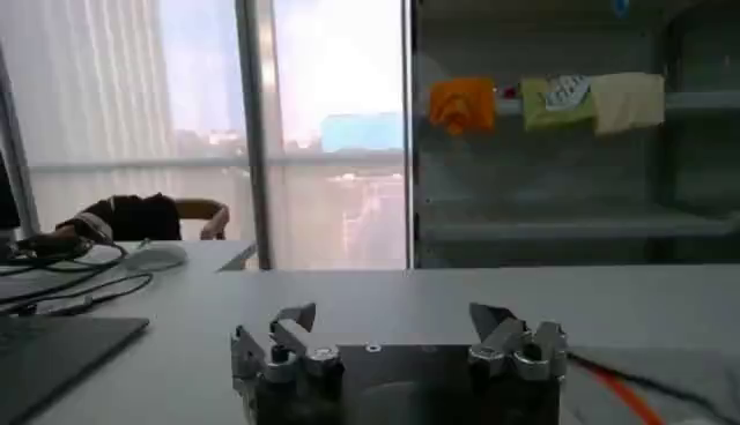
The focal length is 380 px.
depth to point (137, 343) ... 409 mm
depth reading for point (176, 268) ... 655 mm
depth reading for point (339, 241) ... 1795 mm
point (202, 233) vs point (177, 356) farther ... point (202, 233)
range point (137, 343) to point (176, 268) ... 263 mm
depth reading for point (137, 174) ... 1844 mm
estimated depth of point (393, 277) ... 575 mm
